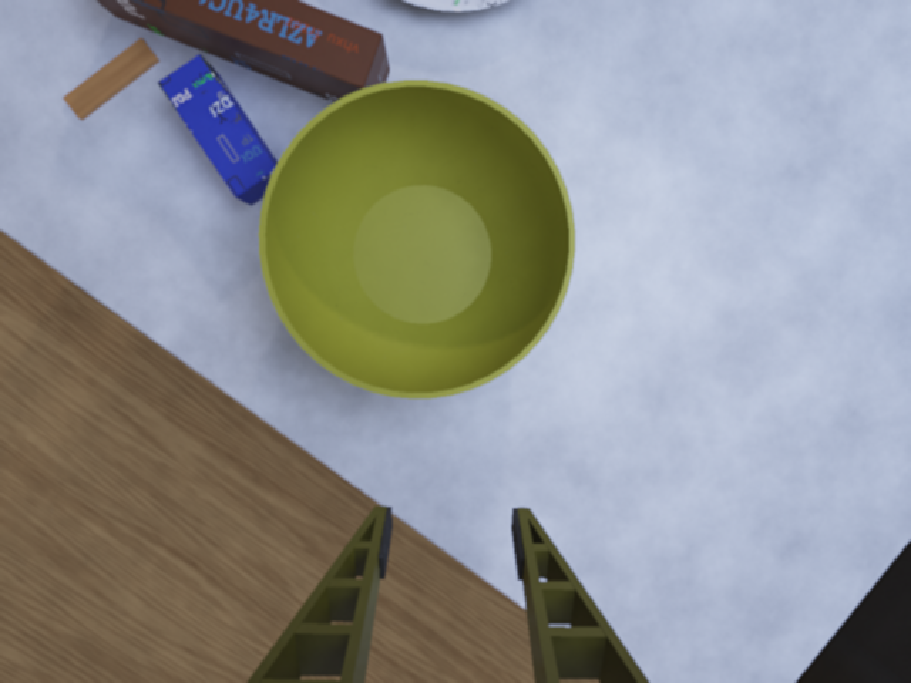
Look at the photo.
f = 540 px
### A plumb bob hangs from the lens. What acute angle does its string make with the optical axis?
about 4 deg

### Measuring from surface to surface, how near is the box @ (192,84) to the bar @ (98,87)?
about 2.8 centimeters

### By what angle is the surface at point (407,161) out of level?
about 47 deg

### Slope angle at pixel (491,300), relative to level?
about 43 deg

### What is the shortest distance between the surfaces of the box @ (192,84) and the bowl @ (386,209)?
about 2.4 centimeters

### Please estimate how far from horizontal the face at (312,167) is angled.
about 74 deg

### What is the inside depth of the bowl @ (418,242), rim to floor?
about 7.5 centimeters

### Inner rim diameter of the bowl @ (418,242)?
about 17.0 centimeters

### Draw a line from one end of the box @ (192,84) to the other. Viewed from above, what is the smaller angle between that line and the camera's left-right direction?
about 57 deg

